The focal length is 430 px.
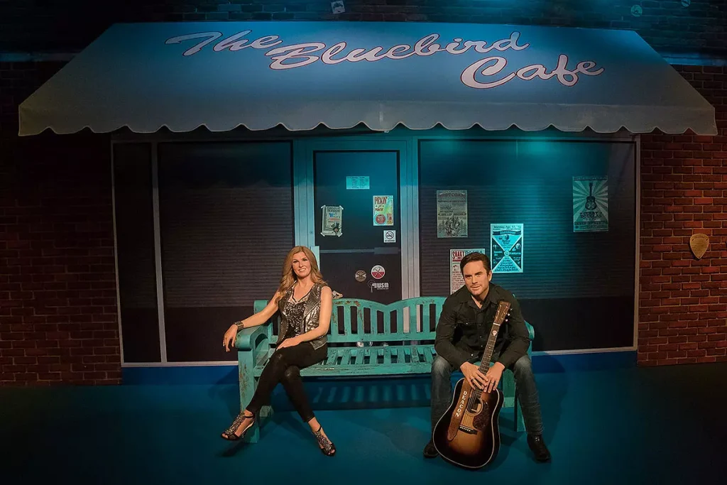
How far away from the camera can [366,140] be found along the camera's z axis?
482cm

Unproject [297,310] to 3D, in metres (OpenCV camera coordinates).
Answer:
(-0.57, 0.60, 3.76)

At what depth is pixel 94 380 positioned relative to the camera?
15.9 feet

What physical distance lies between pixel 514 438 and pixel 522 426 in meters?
0.15

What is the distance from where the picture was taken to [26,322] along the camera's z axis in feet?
15.6

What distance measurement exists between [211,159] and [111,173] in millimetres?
1083

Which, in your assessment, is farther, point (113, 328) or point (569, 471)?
point (113, 328)

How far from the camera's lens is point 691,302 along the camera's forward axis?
514 centimetres

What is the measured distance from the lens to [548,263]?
16.5 ft

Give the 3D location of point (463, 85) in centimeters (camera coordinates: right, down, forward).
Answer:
(86, -136, 372)

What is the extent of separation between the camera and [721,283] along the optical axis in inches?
203

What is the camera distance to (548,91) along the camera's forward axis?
3.72 metres

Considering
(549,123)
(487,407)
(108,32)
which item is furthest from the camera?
(108,32)

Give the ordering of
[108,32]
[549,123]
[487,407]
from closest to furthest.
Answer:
[487,407], [549,123], [108,32]

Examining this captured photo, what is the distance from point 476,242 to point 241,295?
9.07ft

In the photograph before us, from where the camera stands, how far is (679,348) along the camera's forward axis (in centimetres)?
517

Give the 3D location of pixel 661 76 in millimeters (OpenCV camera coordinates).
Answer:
(2765, -1542, 3992)

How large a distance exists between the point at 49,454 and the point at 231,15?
4.46 m

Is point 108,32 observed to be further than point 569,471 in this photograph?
Yes

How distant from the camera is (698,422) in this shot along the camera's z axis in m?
3.79

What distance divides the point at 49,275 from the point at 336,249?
10.3ft

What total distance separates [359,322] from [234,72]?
2638 mm

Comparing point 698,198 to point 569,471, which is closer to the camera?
point 569,471
